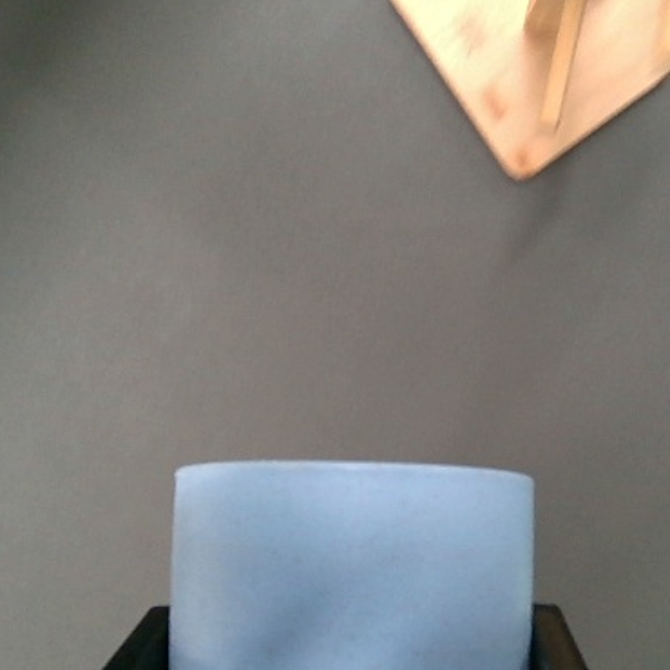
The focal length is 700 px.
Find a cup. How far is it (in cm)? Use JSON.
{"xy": [352, 616], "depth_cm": 11.7}
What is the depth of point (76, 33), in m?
0.477
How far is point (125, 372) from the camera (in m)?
0.541
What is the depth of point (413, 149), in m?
0.486
